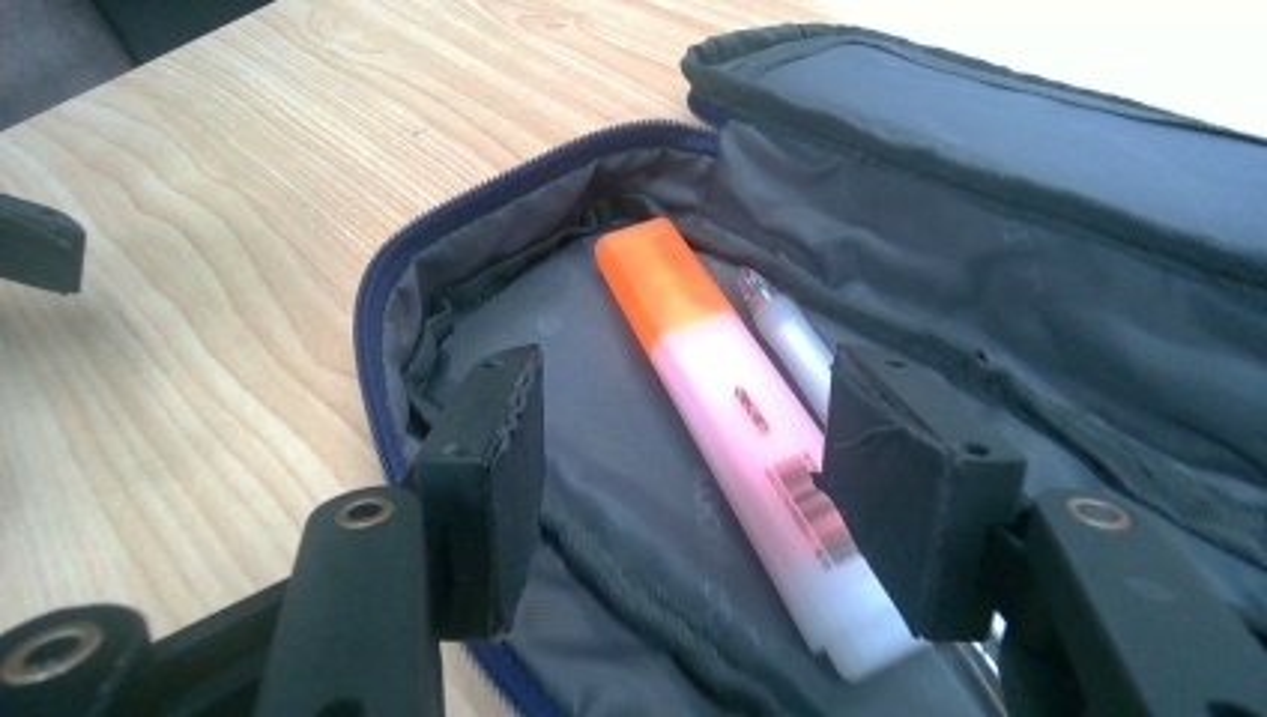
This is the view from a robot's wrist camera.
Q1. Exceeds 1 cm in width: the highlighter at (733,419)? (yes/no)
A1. yes

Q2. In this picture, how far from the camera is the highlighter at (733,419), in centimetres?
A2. ~14.3 cm

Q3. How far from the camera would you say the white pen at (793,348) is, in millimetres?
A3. ~161 mm

